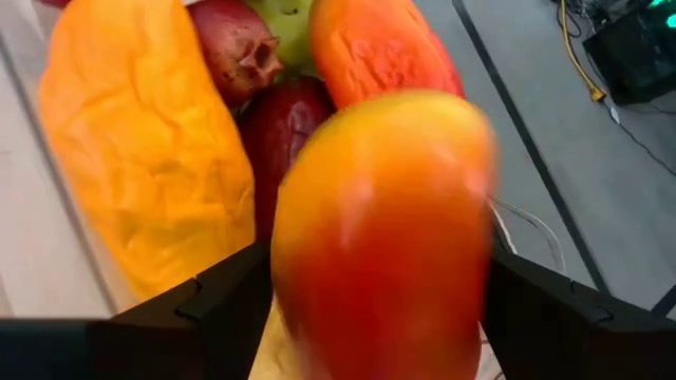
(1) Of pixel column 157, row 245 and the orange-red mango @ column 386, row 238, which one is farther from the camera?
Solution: Pixel column 157, row 245.
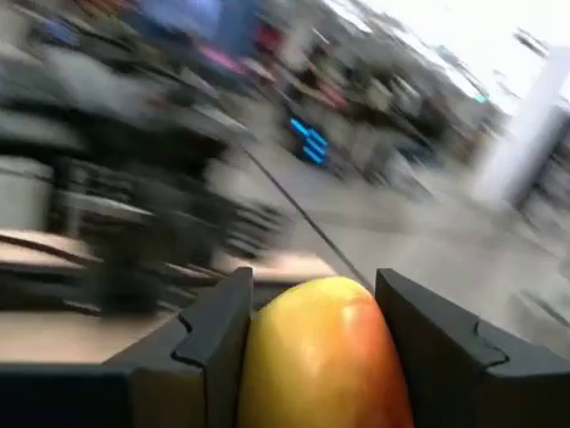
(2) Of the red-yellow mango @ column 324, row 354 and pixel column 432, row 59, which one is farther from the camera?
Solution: Pixel column 432, row 59.
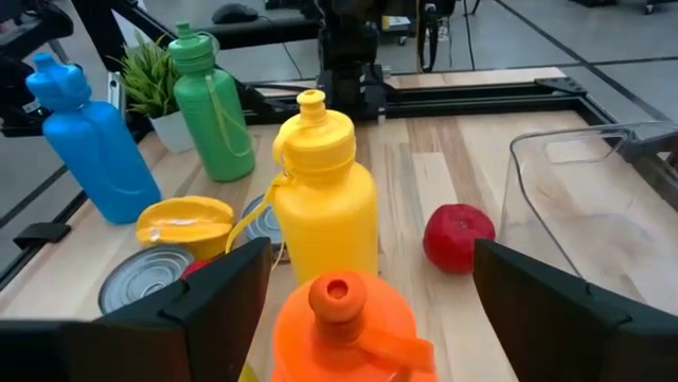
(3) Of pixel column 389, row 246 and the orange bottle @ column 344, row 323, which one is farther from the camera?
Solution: Pixel column 389, row 246.
